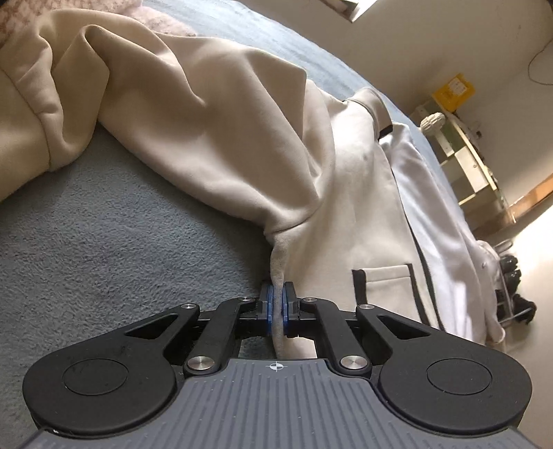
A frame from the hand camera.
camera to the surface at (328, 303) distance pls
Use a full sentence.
Relative to the camera, the surface at (328, 303) sits at a depth of 4.1 in.
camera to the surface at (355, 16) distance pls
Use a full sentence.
Relative to the camera, the surface at (355, 16) sits at a depth of 39.8 in.
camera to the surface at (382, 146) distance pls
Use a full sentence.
Relative to the camera, the surface at (382, 146) sits at a depth of 15.8 in.
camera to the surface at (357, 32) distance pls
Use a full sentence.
Relative to the camera, the surface at (357, 32) sits at a depth of 42.5 in.
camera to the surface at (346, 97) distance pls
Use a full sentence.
Relative to the camera, the surface at (346, 97) sits at a depth of 18.2 in.
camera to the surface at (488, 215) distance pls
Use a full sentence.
Relative to the camera, the surface at (488, 215) sits at a depth of 49.0 in.
